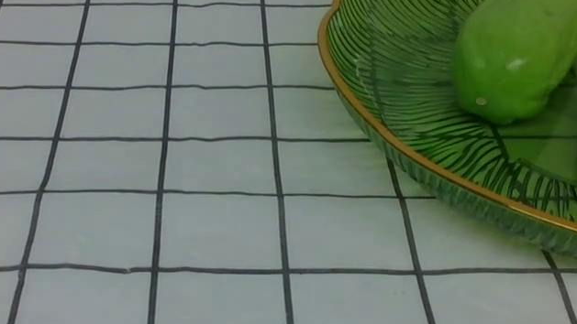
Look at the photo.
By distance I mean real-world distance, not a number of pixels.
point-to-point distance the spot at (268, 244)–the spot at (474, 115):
12.3 cm
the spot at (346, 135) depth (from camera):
36.8 cm
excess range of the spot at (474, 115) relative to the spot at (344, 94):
5.5 cm
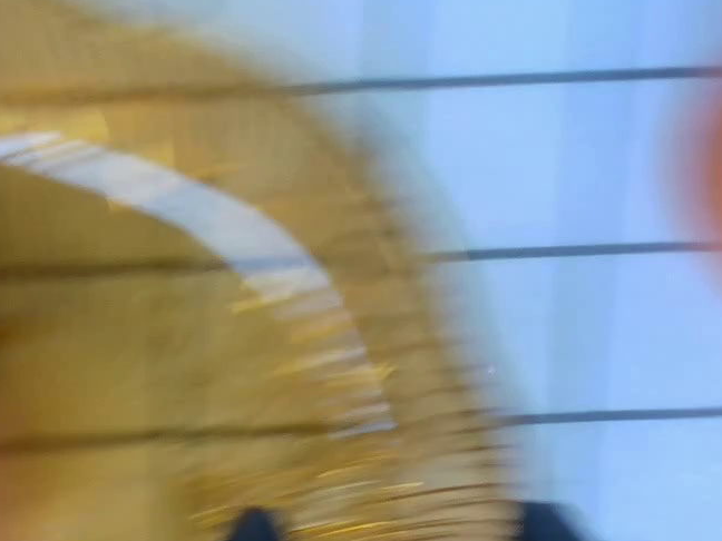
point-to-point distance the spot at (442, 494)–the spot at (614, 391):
4.9 cm
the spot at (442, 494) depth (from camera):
24.1 cm
